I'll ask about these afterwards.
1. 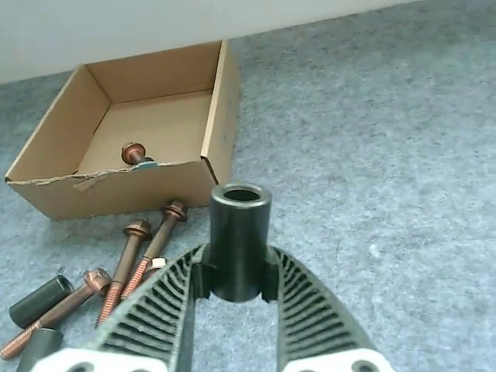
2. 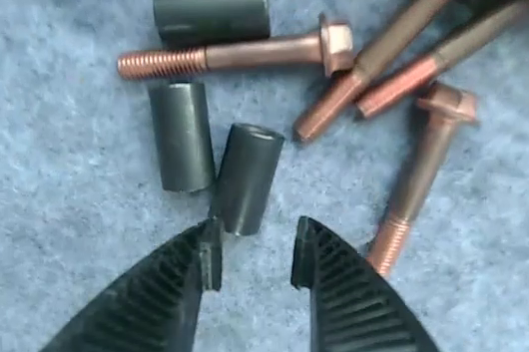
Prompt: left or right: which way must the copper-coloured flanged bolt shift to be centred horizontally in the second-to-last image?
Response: right

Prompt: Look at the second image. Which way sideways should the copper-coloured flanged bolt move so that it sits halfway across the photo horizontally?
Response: left

